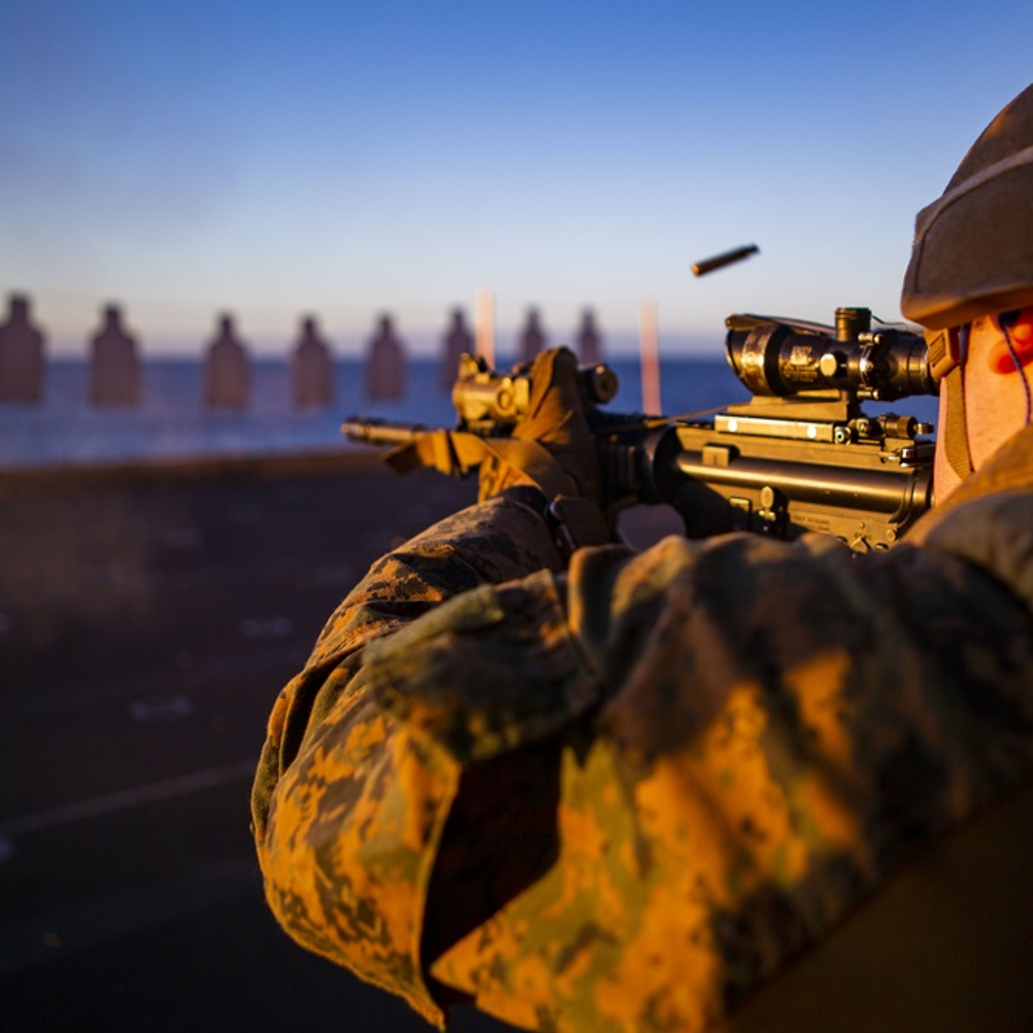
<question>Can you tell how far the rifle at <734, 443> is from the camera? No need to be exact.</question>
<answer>0.94 m</answer>
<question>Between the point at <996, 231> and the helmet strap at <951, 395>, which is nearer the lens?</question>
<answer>the point at <996, 231></answer>
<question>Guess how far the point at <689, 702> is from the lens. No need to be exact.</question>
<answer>0.44 m</answer>
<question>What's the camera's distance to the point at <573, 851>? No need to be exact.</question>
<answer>0.45 m</answer>
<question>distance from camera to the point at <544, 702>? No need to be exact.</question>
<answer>0.45 m</answer>
